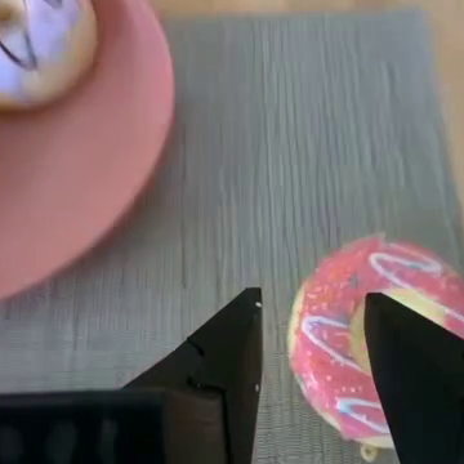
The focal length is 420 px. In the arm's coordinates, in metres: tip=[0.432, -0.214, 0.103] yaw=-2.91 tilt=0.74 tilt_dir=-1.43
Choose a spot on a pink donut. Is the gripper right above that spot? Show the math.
Pink donut: at (329, 338)
Spot straight below the gripper: (292, 345)
Error right in the image ~ 0.015 m
Error up in the image ~ 0.003 m
Image right, in the arm's axes = (cos(yaw), sin(yaw)) = (cos(-2.91), sin(-2.91)) = (-0.973, -0.230)
Image up, in the arm's axes = (-sin(yaw), cos(yaw)) = (0.230, -0.973)
Move = error right * image right + error up * image up = 0.015 * (-0.973, -0.230) + 0.003 * (0.230, -0.973) = (-0.014, -0.006) m
Goal = tip + move = (0.432, -0.214) + (-0.014, -0.006) = (0.418, -0.220) m
Length of the move = sqrt((-0.014)**2 + (-0.006)**2) = 0.015 m
Lined up (within 0.02 m)? 0.015 < 0.02, so yes
